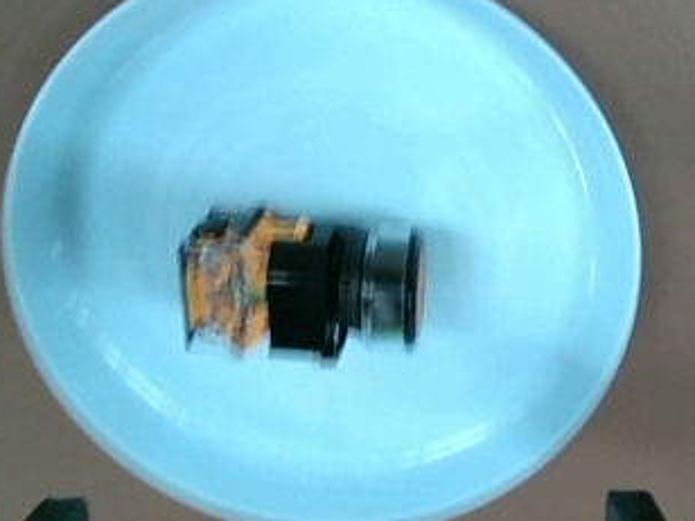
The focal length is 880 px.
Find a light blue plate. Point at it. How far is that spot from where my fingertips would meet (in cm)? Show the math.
Where the fingertips would meet: pixel (353, 514), depth ≈ 16.4 cm
Light blue plate: pixel (314, 82), depth ≈ 25.6 cm
Ahead = object depth - fingertip depth = 25.6 - 16.4 = 9.2 cm
Right of the fingertips ≈ -1.7 cm
Down from the fingertips ≈ -9.2 cm
Straight-line distance = √(ahead² + right² + down²) = √(9.2² + (-1.7)² + (-9.2)²) = 13.1 cm
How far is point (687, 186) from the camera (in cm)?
26.3
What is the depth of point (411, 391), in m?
0.287
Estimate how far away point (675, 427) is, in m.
0.291
